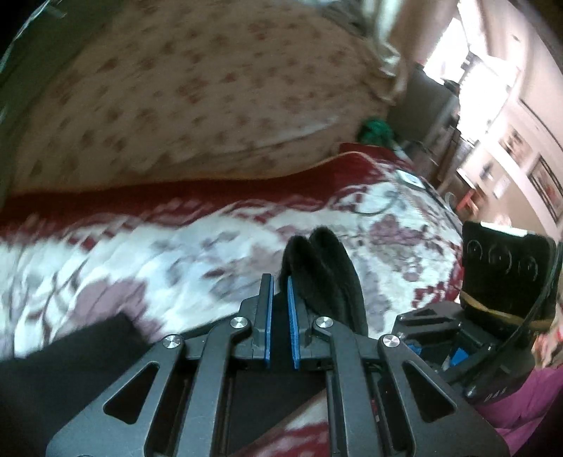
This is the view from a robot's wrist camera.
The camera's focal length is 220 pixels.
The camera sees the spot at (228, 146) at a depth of 40 centimeters.
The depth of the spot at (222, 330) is 8 centimeters.
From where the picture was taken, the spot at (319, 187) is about 55 centimeters away.
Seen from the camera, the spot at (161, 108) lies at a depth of 30 centimeters.
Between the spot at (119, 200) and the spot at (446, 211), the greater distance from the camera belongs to the spot at (446, 211).
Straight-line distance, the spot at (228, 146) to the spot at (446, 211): 68 centimeters.
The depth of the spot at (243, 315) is 9 centimeters.
